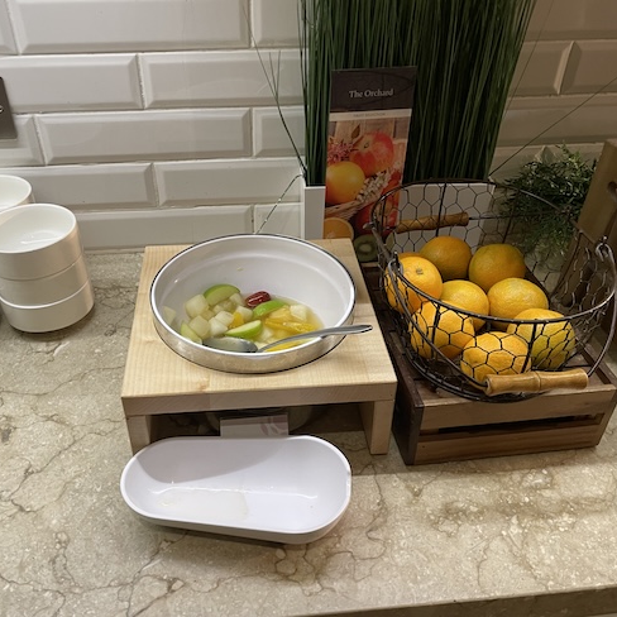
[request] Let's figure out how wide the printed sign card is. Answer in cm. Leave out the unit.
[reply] 8.3
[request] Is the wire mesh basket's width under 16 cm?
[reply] No.
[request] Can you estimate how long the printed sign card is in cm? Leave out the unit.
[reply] 20.4
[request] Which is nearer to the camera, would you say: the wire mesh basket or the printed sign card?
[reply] wire mesh basket
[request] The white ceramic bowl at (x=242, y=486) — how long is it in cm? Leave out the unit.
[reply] 21.4
